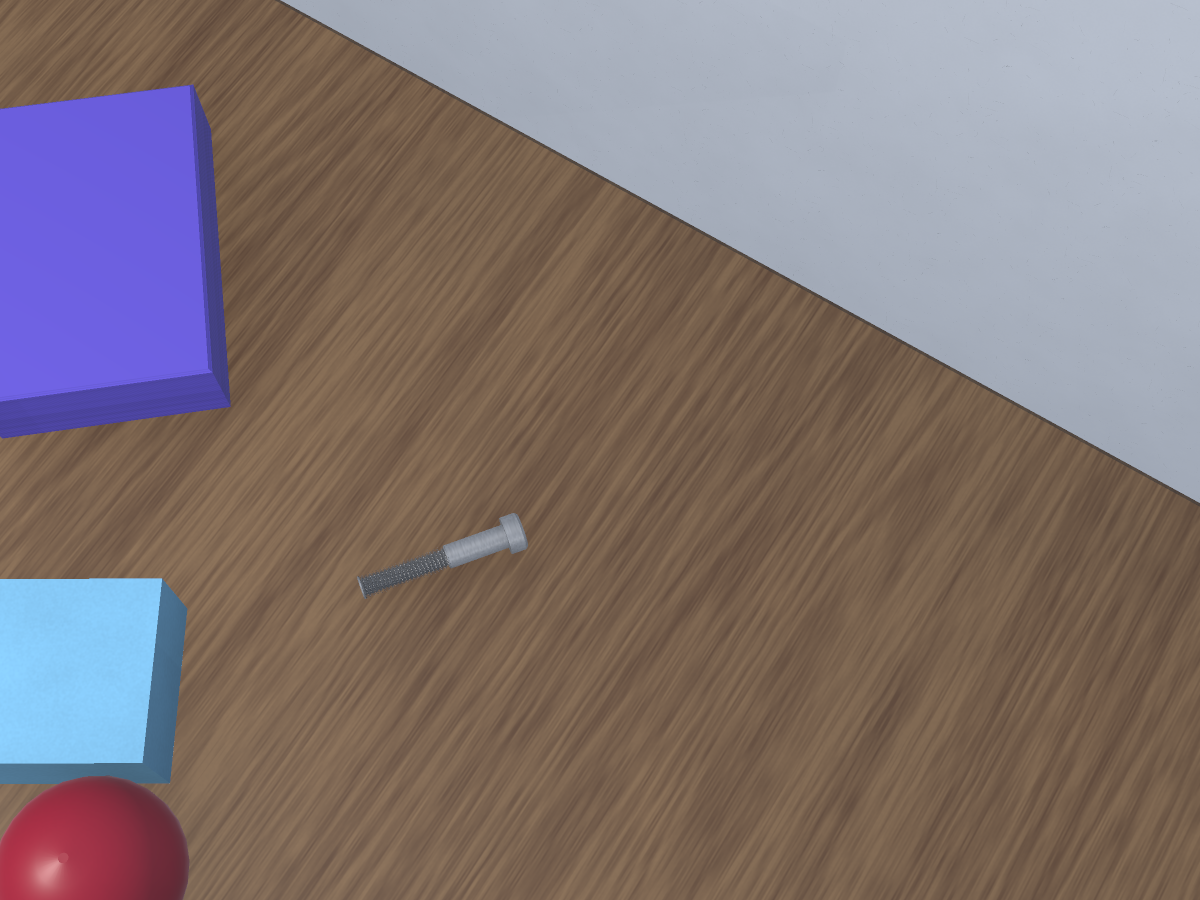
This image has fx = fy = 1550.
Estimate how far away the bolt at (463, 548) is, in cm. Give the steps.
Physical span: about 4.1 cm
Edge pixels: (359, 584), (523, 529)
Apparent span = sqrt((523 - 359)^2 + (584 - 529)^2) = 173 px
Depth = focal length * physical span / apparent span = 1550 * 4.1 / 173 = 36.7 cm
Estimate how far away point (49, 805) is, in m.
0.320
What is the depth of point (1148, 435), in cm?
82.4
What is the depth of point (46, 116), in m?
0.401
